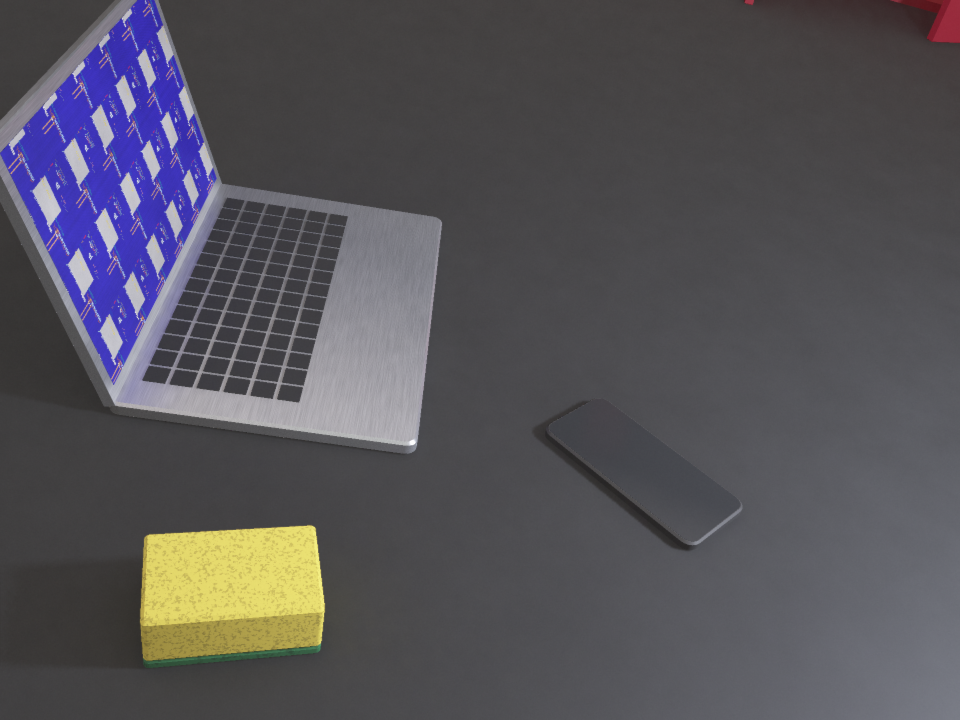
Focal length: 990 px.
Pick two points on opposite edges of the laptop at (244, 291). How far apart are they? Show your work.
True span: about 33.1 cm
Opposite edges: (10, 110), (418, 426)
Apparent span = sqrt((418 - 10)^2 + (426 - 110)^2) = 516 px
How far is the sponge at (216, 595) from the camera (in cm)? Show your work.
True span: about 9.5 cm
Opposite edges: (141, 602), (321, 587)
Apparent span = sqrt((321 - 141)^2 + (602 - 587)^2) = 181 px
Depth = focal length * true span / apparent span = 990 * 9.5 / 181 = 52.0 cm
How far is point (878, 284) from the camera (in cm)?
100.3
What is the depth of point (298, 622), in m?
0.54
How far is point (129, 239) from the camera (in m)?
0.72
